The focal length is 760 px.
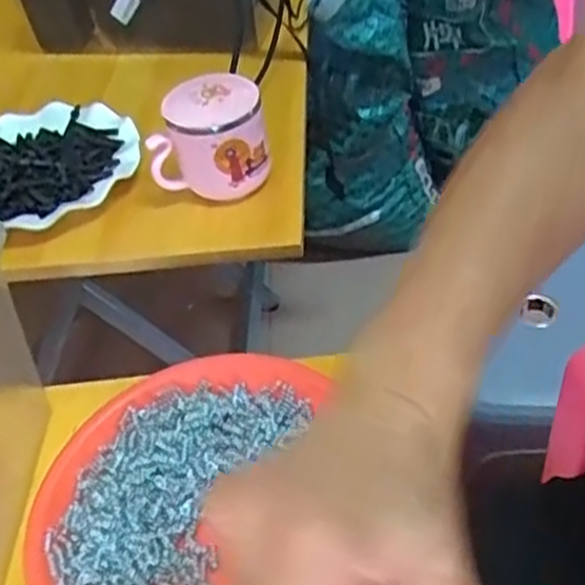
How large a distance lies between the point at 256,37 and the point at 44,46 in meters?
0.249

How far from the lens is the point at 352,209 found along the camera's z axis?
3.886 ft

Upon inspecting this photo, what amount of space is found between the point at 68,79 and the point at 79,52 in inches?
1.38

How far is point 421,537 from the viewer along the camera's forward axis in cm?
23.8

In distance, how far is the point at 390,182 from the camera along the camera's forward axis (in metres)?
1.192

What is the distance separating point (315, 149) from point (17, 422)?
70.7 centimetres

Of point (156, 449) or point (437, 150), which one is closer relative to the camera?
point (156, 449)

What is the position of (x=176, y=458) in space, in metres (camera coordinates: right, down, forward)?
(-0.068, 0.098, 0.462)

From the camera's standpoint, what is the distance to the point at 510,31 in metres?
1.094

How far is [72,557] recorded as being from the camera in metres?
0.425

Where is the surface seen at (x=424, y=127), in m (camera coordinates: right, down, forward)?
(0.217, -0.270, 1.215)

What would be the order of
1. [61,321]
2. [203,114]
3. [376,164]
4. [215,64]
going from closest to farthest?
[203,114], [215,64], [61,321], [376,164]

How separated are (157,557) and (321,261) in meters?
0.858

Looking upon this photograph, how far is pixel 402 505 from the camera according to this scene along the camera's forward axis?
245 millimetres

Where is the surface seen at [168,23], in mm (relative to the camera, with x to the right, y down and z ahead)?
(-135, -294, 826)

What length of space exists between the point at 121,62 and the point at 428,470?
0.710 meters

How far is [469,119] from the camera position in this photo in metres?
1.204

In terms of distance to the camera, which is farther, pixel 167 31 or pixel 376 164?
pixel 376 164

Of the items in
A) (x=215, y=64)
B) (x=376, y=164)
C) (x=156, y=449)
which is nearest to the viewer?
(x=156, y=449)

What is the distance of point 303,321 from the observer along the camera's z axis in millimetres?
1237

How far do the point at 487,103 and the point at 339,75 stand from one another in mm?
285

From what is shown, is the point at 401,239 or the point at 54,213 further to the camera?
the point at 401,239

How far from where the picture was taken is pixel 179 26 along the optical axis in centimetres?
81.8
